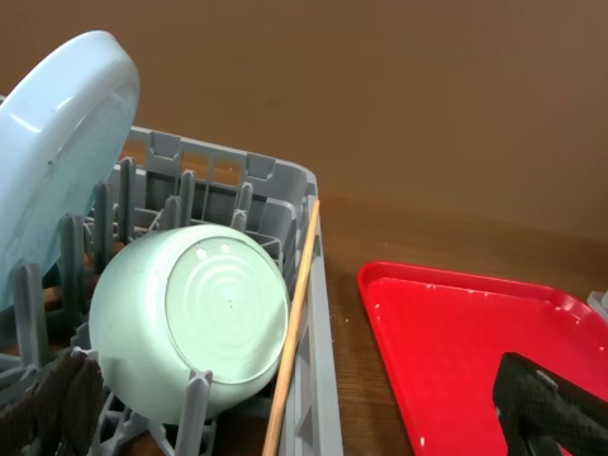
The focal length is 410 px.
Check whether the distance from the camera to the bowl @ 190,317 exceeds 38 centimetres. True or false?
False
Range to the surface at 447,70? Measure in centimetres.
About 56.2 centimetres
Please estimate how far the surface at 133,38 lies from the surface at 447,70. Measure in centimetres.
About 41.6 centimetres
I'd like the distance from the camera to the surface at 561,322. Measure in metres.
About 0.477 metres
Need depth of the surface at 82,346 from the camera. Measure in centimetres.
About 25.1 centimetres
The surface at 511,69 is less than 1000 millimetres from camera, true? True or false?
True
